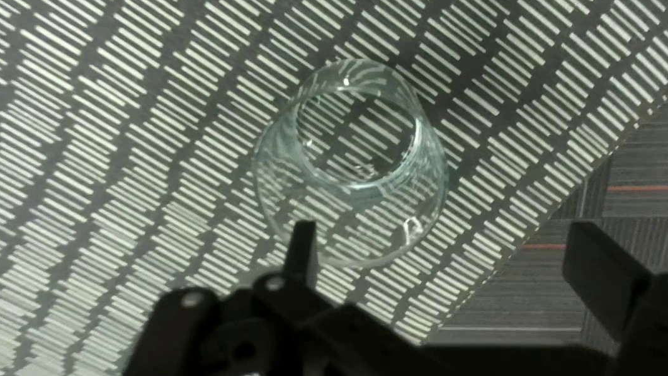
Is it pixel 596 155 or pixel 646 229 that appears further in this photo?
pixel 646 229

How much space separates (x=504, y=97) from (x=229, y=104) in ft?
0.523

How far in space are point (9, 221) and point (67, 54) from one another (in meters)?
0.124

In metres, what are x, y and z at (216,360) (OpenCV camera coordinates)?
(-0.028, 0.041, 0.112)

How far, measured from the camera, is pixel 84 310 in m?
0.340

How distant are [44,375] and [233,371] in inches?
13.57

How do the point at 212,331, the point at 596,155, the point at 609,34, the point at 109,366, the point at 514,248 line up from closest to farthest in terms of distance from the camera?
the point at 212,331
the point at 609,34
the point at 596,155
the point at 514,248
the point at 109,366

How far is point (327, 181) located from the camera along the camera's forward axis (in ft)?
0.954

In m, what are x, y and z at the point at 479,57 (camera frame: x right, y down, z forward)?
(0.081, -0.073, 0.255)

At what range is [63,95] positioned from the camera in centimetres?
27.3

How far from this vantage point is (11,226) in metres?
0.312

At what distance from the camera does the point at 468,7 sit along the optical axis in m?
0.244

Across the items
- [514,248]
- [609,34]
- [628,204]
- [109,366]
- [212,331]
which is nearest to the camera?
[212,331]

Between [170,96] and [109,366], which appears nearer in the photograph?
[170,96]

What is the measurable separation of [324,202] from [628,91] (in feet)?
0.624

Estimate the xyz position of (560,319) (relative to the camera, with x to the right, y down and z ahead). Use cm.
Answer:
(55.0, 32.0, 110.1)

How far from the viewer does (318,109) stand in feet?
0.889

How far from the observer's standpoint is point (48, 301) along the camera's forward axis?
0.338 metres

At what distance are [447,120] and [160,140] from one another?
172mm

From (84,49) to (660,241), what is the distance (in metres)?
1.174

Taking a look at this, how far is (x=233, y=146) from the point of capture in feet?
0.925

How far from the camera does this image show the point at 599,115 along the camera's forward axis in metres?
0.265

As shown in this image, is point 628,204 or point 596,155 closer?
point 596,155
